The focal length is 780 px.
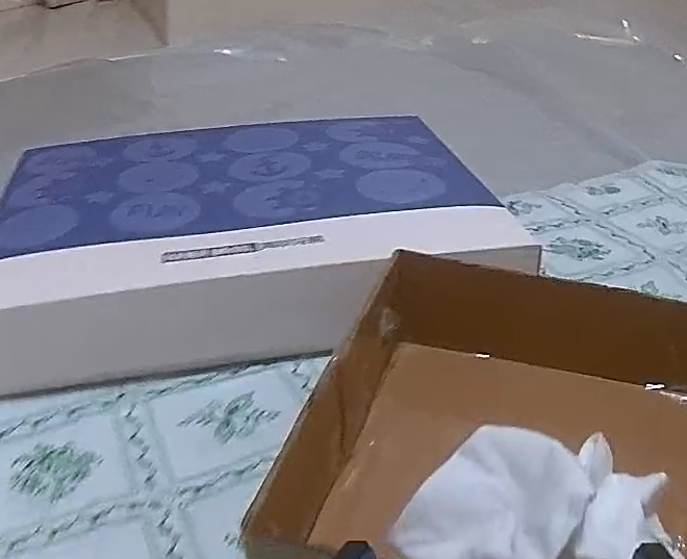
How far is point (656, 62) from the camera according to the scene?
3.736 ft

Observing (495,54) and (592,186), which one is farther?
(495,54)

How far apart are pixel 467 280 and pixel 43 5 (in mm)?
1606

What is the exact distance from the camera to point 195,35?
3.891 feet

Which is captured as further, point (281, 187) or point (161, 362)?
point (281, 187)

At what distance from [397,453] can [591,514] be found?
0.436 feet

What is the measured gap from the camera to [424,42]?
1.137 m

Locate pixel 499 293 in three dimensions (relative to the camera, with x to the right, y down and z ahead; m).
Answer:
(0.085, 0.007, 0.422)

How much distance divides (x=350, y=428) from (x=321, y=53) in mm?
792

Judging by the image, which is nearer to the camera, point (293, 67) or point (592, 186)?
point (592, 186)

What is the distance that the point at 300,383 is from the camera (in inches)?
17.19

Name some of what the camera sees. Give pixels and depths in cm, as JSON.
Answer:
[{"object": "crumpled white cloth", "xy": [530, 508], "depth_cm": 25.9}]

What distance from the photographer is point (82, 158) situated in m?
0.594

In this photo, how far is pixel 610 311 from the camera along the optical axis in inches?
15.92

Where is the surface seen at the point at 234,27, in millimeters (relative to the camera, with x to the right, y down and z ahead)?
(-185, -402, 1199)

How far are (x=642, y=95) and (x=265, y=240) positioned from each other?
2.292 feet

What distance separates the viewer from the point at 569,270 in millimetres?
546

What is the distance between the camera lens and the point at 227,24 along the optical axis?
119.3 cm
